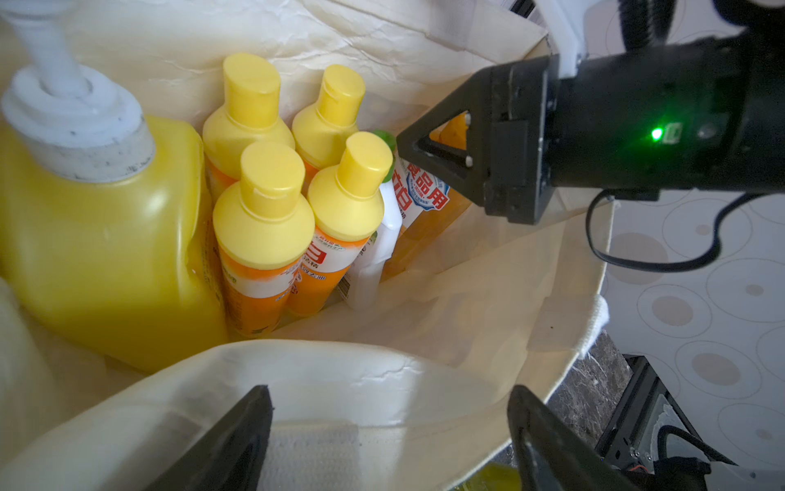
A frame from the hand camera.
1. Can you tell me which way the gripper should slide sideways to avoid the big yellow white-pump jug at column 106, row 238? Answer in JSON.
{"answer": "right"}
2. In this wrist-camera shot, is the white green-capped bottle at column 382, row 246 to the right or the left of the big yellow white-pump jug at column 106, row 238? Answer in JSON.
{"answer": "right"}
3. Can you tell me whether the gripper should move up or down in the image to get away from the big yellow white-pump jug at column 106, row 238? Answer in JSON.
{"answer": "down"}
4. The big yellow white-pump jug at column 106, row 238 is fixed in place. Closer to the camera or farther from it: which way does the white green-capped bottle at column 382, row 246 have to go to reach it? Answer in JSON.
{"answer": "closer"}
